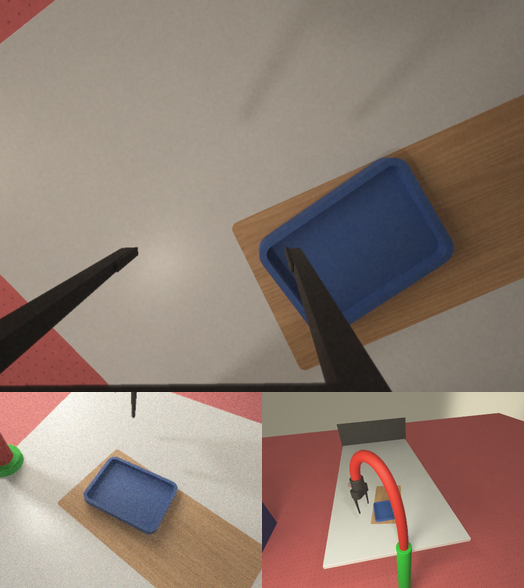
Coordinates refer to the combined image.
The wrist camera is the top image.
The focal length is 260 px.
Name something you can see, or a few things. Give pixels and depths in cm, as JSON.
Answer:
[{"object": "tray", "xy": [362, 240], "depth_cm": 29.9}]

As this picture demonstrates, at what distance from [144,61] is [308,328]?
1.129 feet

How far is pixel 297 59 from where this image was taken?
10.44 inches

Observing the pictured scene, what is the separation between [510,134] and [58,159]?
483mm

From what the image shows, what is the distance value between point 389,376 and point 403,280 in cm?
14.1

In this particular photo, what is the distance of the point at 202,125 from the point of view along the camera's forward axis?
272mm

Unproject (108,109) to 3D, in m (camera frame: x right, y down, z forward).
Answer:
(-0.155, -0.087, 0.265)

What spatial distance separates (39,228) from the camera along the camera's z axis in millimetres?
282

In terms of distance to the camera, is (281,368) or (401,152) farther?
(281,368)

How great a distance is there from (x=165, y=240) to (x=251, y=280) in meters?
0.11

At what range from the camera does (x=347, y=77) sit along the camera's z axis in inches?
10.65

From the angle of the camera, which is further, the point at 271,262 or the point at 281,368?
the point at 281,368

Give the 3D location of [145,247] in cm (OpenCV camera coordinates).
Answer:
(-12.9, 5.7, 29.1)

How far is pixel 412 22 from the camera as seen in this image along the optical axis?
0.26 m

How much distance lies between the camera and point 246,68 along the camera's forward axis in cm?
26.4

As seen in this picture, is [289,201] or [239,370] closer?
[289,201]

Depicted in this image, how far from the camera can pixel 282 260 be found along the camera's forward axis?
0.30 m

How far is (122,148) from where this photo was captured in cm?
27.2
